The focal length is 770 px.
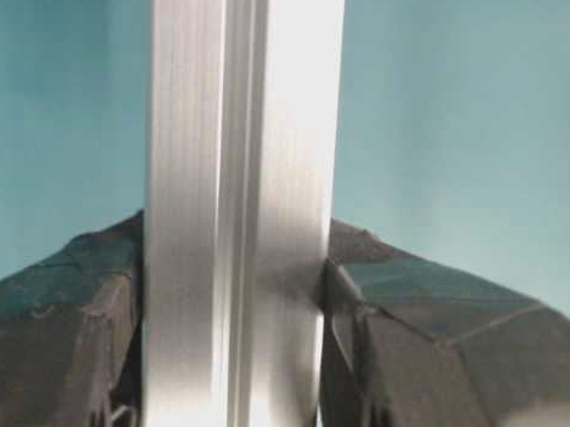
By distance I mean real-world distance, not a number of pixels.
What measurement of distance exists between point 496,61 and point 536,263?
95 mm

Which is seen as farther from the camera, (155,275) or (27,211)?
(27,211)

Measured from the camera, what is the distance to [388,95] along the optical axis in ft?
1.149

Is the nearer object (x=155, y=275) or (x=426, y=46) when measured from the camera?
(x=155, y=275)

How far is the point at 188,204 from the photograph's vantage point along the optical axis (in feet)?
0.387

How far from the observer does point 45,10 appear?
13.19 inches

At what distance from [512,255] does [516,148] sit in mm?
49

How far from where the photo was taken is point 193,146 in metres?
0.116

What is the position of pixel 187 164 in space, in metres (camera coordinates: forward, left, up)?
(0.117, 0.015, 0.007)

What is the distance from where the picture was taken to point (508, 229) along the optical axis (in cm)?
36.1

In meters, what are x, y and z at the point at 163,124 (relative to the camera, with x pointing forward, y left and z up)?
(0.115, 0.018, 0.013)

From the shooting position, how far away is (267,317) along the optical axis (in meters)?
0.123

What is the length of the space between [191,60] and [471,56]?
0.851ft

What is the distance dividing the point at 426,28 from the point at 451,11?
1.3 cm

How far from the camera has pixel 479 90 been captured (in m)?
0.352

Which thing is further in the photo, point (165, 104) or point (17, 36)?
point (17, 36)

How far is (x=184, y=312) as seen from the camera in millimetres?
121

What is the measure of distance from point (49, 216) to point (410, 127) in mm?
171

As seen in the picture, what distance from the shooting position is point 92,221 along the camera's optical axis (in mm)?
351

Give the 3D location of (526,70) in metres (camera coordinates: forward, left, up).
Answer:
(0.351, -0.109, 0.064)
